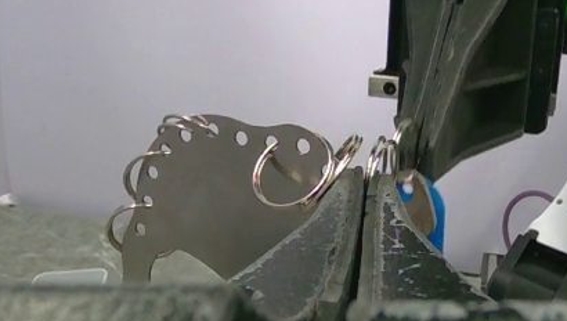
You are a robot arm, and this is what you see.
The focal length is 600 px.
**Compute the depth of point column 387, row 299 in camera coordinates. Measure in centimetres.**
That's 7.3 centimetres.

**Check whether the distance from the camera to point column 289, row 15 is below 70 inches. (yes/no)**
Yes.

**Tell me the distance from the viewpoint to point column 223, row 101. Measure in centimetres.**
About 82.6 centimetres from the camera.

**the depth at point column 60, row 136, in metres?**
0.927 metres, roughly.

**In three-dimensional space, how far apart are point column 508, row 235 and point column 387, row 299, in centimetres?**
Straight line: 73.8 centimetres.

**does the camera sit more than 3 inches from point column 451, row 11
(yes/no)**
Yes.

